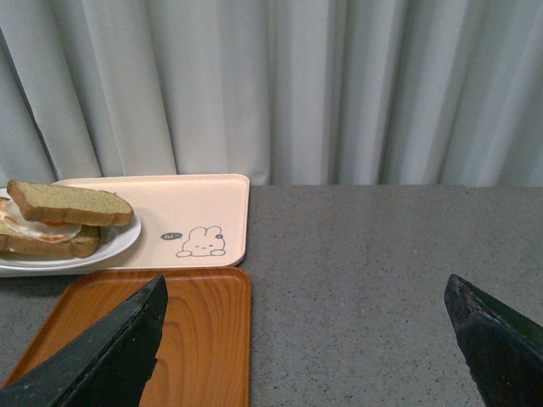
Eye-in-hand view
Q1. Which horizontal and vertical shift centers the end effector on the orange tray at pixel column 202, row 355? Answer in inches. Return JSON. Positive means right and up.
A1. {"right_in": -3.1, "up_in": -8.9}

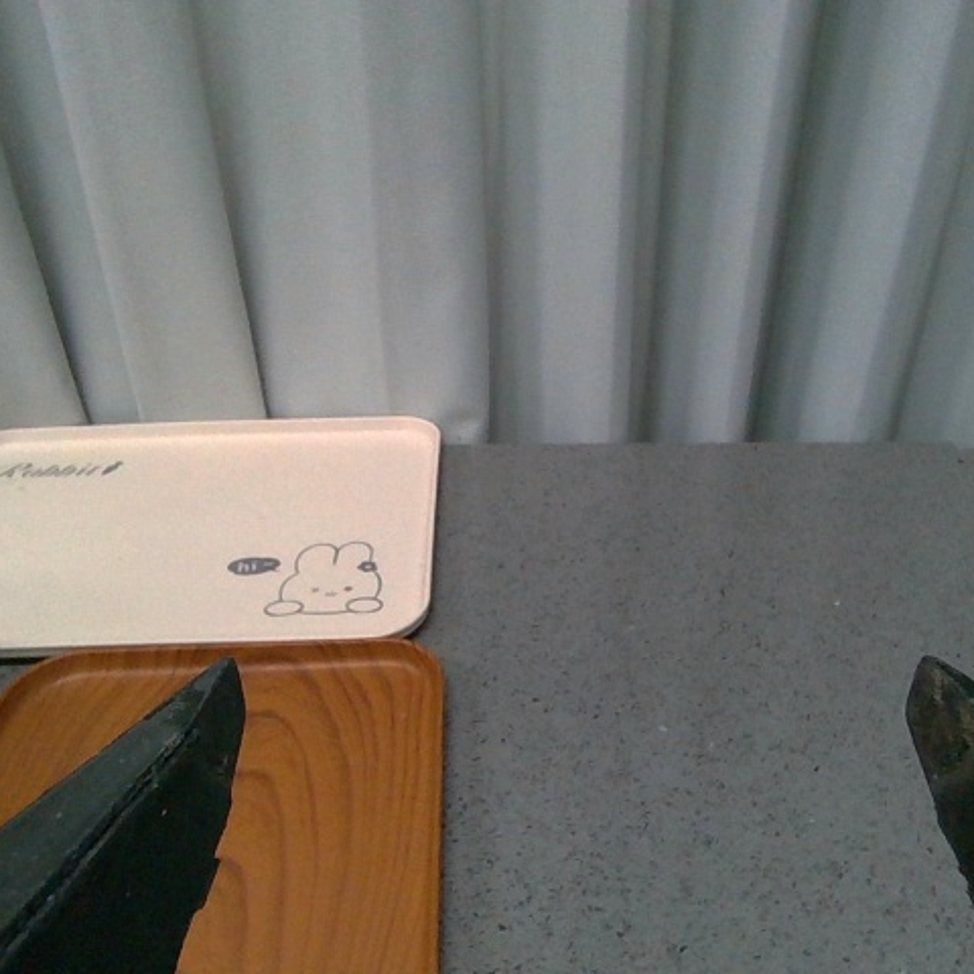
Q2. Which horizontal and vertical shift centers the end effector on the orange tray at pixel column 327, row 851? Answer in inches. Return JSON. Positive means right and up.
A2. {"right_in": -3.1, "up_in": -8.9}

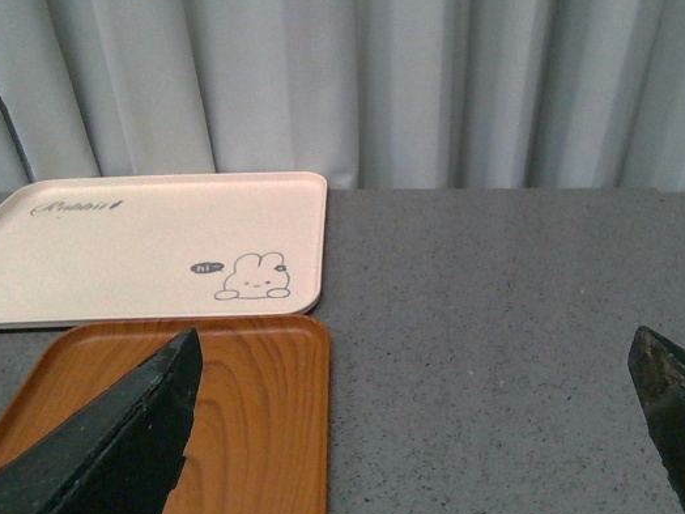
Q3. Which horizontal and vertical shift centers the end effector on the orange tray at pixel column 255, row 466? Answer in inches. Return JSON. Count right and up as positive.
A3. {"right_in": -3.0, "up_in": -8.9}

